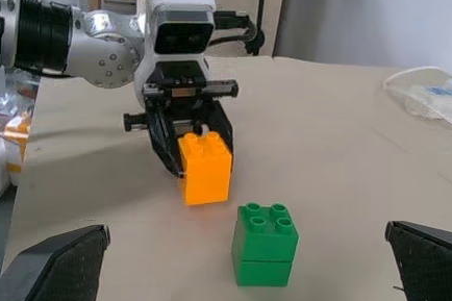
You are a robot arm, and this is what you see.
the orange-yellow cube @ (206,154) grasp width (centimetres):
3.5
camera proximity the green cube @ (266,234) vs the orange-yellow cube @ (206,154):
green cube
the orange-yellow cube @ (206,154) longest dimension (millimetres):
51
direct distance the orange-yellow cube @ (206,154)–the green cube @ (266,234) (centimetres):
9.4
